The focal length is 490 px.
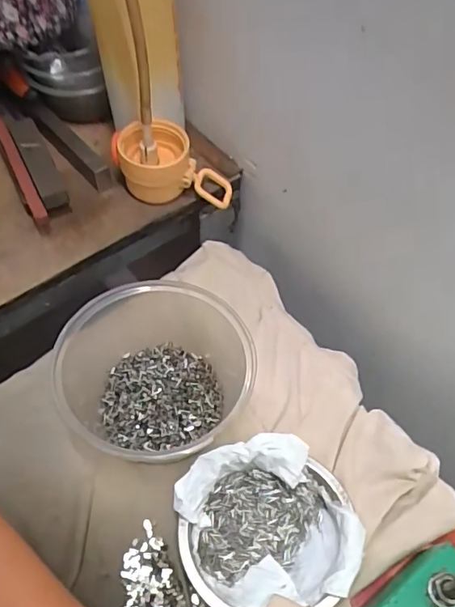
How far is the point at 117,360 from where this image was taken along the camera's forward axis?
1.347 feet

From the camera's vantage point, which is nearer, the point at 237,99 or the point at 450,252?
the point at 450,252

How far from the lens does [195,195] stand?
0.499 m

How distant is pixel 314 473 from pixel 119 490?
0.494ft

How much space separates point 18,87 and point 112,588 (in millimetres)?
478

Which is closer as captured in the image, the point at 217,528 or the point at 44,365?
the point at 217,528

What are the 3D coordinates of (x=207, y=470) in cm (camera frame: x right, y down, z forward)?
(-1.5, 12.4, 34.7)

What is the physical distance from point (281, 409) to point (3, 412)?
0.762 ft

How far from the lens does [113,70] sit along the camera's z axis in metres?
0.453

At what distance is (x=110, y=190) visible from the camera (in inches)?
20.02

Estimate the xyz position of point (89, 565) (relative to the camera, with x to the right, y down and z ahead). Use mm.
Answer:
(-99, 187, 325)

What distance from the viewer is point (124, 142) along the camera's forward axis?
19.13 inches

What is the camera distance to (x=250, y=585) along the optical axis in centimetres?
31.5

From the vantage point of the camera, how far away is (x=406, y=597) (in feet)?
0.928

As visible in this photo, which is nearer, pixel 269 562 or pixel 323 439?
pixel 269 562

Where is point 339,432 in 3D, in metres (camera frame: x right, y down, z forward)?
(0.092, 0.107, 0.392)

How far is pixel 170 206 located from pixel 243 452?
0.863 feet

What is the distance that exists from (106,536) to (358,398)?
0.781 feet

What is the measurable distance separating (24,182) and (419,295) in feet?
1.192

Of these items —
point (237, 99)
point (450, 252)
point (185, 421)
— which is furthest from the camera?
point (237, 99)

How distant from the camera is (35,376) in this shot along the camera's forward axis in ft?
1.345

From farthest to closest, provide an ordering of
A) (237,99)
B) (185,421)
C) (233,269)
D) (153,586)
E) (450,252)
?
1. (237,99)
2. (233,269)
3. (185,421)
4. (450,252)
5. (153,586)

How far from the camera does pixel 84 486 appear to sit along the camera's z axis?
0.361 meters
